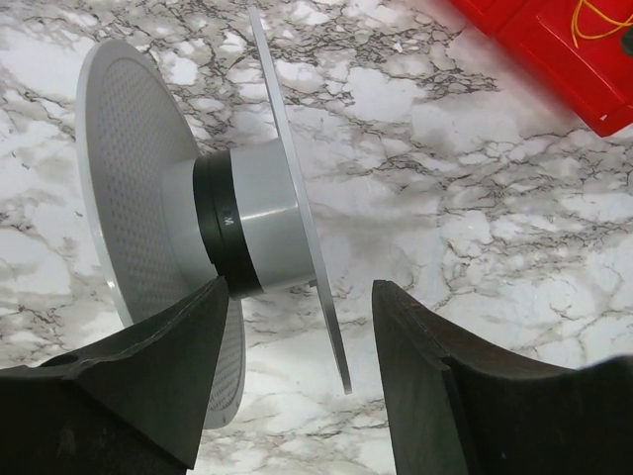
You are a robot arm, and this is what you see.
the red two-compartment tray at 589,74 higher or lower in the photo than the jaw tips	higher
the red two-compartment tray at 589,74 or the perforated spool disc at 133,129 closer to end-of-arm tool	the perforated spool disc
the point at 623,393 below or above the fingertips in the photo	below
